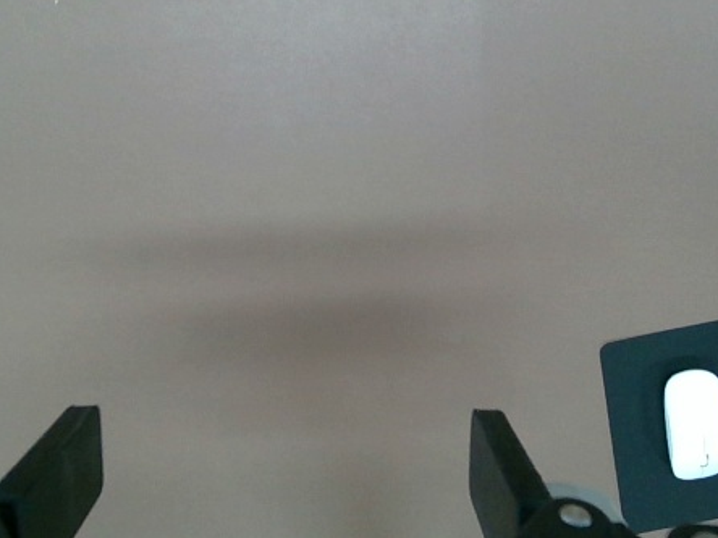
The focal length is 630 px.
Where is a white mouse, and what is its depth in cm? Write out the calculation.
Pixel: (697, 412)
Endpoints: (693, 369), (704, 476)
Apparent span = sqrt((704 - 693)^2 + (476 - 369)^2) = 108 px
Physical span ≈ 10.5 cm
Depth = focal length * physical span / apparent span = 630 * 10.5 / 108 = 61.2 cm
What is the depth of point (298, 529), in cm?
61.5
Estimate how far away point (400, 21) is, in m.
0.54
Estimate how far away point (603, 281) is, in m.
0.58
